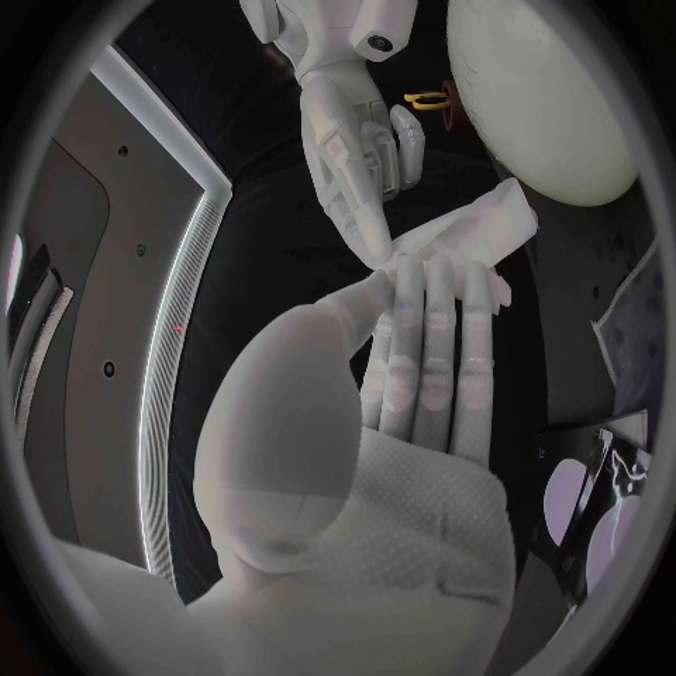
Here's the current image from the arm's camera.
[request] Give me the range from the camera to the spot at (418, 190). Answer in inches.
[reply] Maybe 26.4 inches.
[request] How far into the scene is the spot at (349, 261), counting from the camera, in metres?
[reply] Roughly 0.704 metres.
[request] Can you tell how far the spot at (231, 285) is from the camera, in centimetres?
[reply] Its depth is about 94.9 centimetres.
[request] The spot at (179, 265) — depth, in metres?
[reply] Depth: 0.976 metres.
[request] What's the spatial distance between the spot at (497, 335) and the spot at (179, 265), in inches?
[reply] 66.1 inches or so.
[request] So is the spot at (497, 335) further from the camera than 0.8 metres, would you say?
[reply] No.
